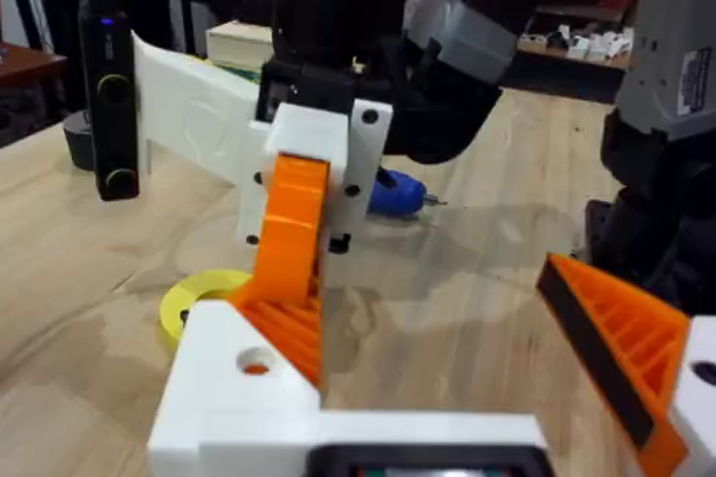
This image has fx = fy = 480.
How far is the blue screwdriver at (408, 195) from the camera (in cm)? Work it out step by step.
True size ≈ 4.0 cm
Endpoints: (405, 216), (412, 178)
Size in pixels = √((412 - 405)² + (216 - 178)²) = 39 px
Distance from the camera = focal length · true size / size in pixels = 480 · 4.0 / 39 = 49.2 cm
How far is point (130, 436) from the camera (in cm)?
31.1
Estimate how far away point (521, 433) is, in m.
0.101
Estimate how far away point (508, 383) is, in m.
0.354
